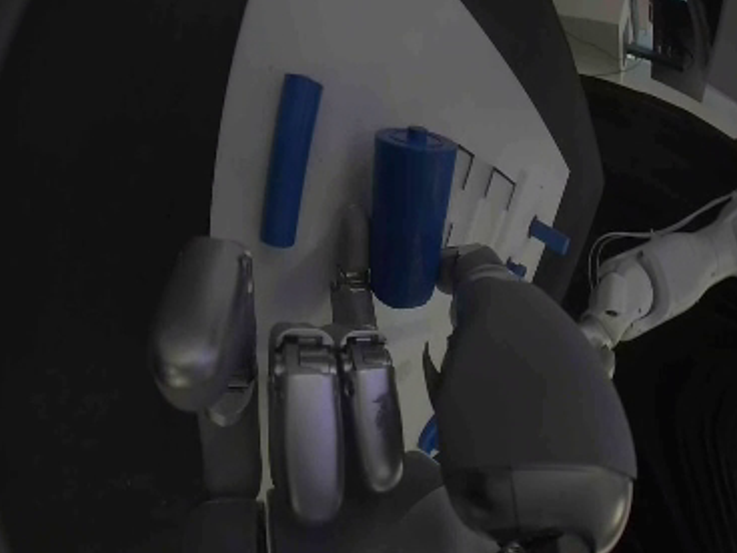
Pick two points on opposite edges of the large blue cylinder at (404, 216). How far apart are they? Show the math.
Physical size ≈ 3.0 cm
Edge pixels: (373, 215), (445, 219)
Size in pixels = √((445 − 373)² + (219 − 215)²) = 72 px
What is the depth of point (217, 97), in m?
0.070
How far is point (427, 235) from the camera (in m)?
0.108
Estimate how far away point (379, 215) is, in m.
0.108
